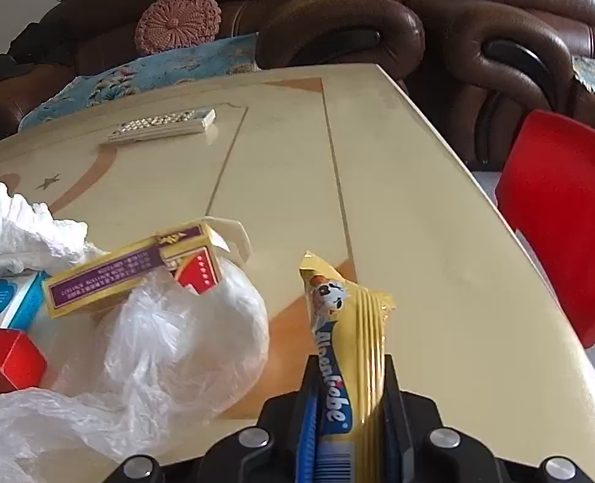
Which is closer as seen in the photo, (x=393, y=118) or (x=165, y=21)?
(x=393, y=118)

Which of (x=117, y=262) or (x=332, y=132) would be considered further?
(x=332, y=132)

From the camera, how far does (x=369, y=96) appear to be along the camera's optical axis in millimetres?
491

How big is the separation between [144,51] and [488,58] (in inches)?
50.18

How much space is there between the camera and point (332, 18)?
0.935 metres

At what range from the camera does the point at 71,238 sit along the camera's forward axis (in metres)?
0.216

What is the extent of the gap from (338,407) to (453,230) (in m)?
0.183

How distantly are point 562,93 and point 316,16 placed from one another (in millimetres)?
861

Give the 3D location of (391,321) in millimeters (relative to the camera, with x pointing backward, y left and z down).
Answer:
(-184, -47, 41)

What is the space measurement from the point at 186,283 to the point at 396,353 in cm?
10.1

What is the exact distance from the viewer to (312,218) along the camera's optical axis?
0.264 m

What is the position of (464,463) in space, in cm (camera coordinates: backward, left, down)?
(-5.9, -3.2, 4.3)

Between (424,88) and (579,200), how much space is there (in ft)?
3.375

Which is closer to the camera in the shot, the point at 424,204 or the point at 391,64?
the point at 424,204

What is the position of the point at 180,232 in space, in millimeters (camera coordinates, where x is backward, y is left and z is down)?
(-166, 53, -5)

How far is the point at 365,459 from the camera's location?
0.270 feet

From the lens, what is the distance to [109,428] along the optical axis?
103 millimetres

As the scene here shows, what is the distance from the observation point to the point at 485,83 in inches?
39.77

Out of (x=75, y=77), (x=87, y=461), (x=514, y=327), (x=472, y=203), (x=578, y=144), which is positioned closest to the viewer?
(x=87, y=461)

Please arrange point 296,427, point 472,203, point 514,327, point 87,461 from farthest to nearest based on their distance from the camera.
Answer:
point 472,203 → point 514,327 → point 87,461 → point 296,427

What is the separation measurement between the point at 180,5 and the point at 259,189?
1452mm

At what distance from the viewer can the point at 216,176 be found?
1.093 feet

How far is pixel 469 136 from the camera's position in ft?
3.779
